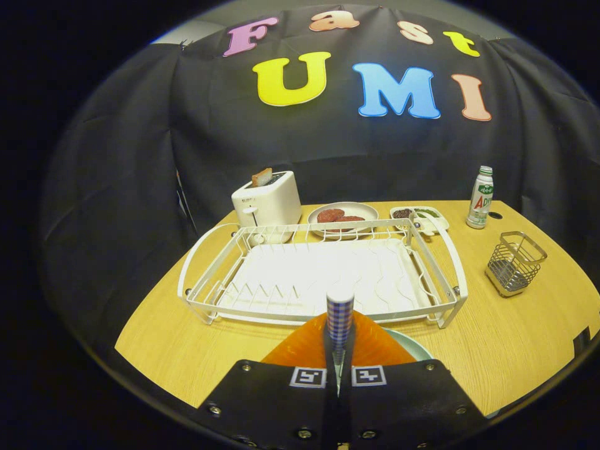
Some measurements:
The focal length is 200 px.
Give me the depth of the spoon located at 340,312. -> 0.091 metres.
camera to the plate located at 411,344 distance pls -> 0.169 metres.
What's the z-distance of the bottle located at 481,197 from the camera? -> 0.385 metres.
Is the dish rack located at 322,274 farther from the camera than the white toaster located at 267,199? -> No.
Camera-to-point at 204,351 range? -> 0.244 metres.
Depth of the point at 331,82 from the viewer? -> 0.625 metres.
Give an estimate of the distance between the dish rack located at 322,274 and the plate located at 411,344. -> 0.240 metres.
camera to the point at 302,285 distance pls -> 0.372 metres.
